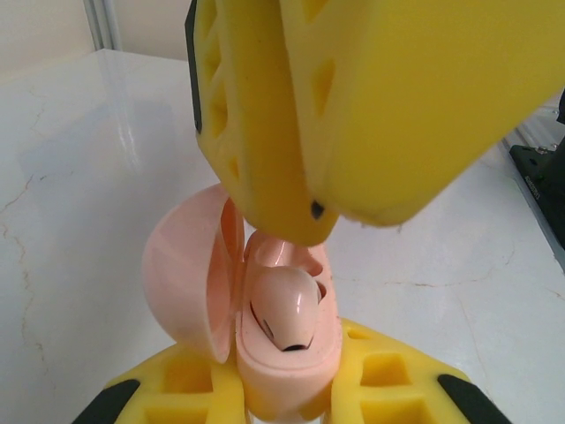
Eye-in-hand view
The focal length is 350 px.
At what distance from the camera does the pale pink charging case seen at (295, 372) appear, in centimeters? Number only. 5.7
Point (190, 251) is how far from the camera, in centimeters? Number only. 6.1
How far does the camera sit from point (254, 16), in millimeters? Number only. 63
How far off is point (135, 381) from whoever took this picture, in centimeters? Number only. 6.2
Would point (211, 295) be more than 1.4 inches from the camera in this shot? yes
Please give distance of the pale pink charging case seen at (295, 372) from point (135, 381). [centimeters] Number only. 2.9
